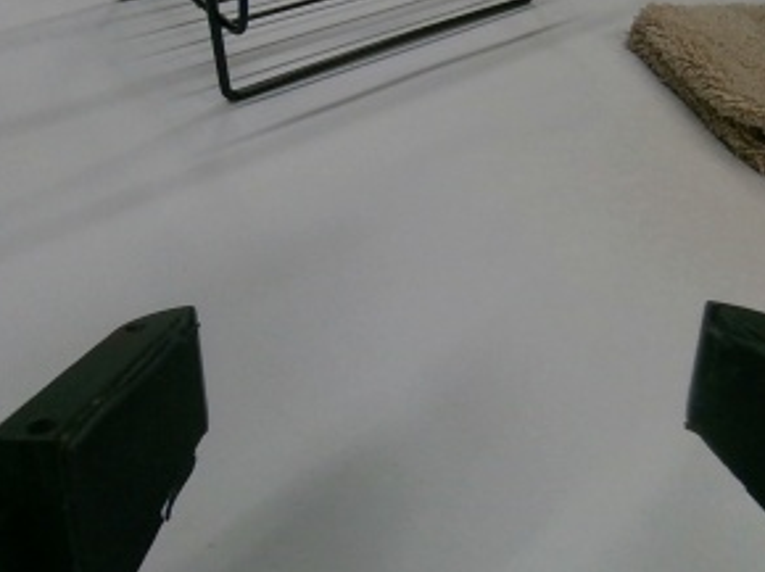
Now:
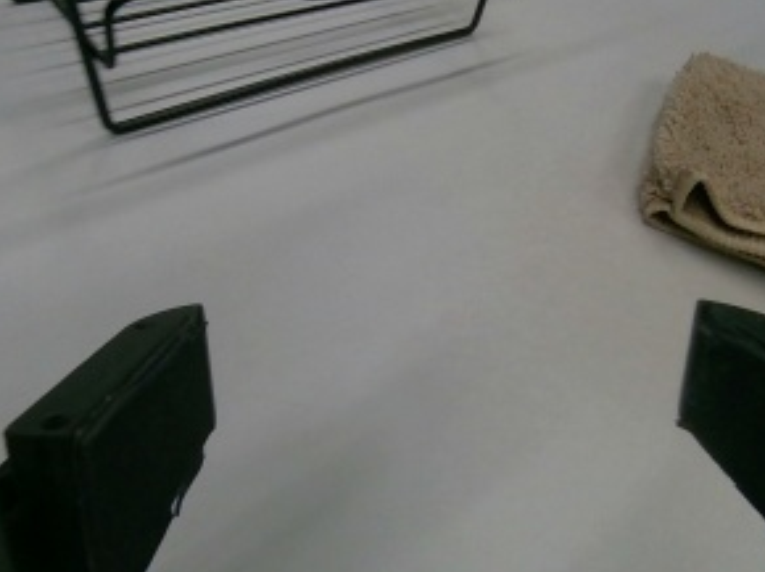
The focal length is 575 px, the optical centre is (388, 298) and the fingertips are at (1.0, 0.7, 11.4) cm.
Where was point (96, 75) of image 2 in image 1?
[222, 46]
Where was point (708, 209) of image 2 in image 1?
out of view
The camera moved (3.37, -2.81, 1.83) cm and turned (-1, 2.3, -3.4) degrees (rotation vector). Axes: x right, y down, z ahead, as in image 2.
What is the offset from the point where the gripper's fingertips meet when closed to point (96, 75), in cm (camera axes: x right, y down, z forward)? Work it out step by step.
Same point in image 1: (222, 46)
Lens distortion: small
Without the rotation = (222, 46) rotated by (1, -2.3, 3.4) degrees = (211, 20)
Disparity in x = 211 - 96 = 115 px
Pixels from centre = 211 - 388 = -177 px
Depth = (focal length * move right - pixels from centre * move ahead) / disparity = (575 * 3.37 - (-177) * 1.83) / 115 = (1937.75 - (-323.91)) / 115 = 2261.66 / 115 = 19.7 cm
Right of the camera = (x - centre x) * depth / focal length = (96 - 388) * 19.7 / 575 = -10.0 cm
Down from the camera = (y - centre y) * depth / focal length = (75 - 298) * 19.7 / 575 = -7.6 cm
From the fingertips = (right, down, depth) - fingertips = (-10.0, -7.6, 19.7) - (1.0, 0.7, 11.4) = (-11.0, -8.3, 8.3) cm
Between the fingers? no
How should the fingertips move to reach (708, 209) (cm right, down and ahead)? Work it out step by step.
Same point in image 1: out of view, so can't triangulate
Estimated depth ≈ 23.2 cm
Right of the camera = (x - centre x) * depth / focal length = (708 - 388) * 23.2 / 575 = 12.9 cm
Down from the camera = (y - centre y) * depth / focal length = (209 - 298) * 23.2 / 575 = -3.6 cm
From the fingertips = (right, down, depth) - fingertips = (12.9, -3.6, 23.2) - (1.0, 0.7, 11.4) = (11.9, -4.3, 11.8) cm
Between the fingers? no
